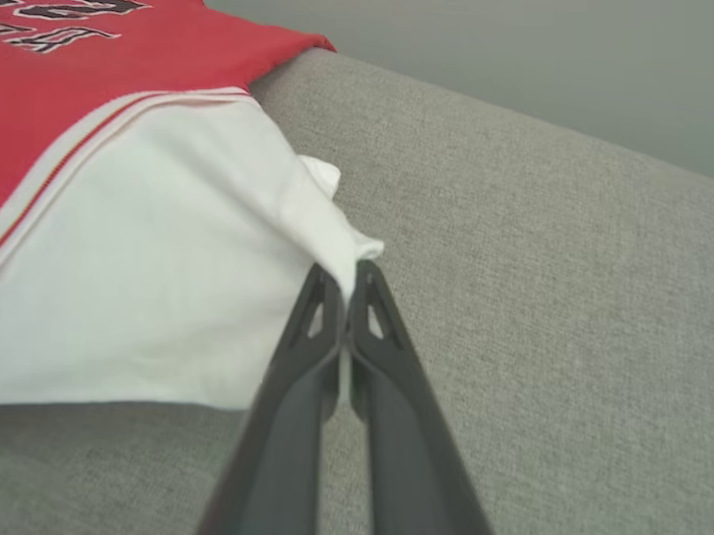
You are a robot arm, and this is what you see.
What's the distance between point [282, 65] and point [451, 305]? Use cm. Leave out the unit. 17.3
What's the z-distance of point [397, 177] from the camera? Use cm. Leave out the unit. 24.8
Please give distance of point [517, 151] from point [397, 177]. Use cm. Leave out the unit. 7.8
Find the depth of point [517, 151]. Use cm. Leave out the unit. 27.9
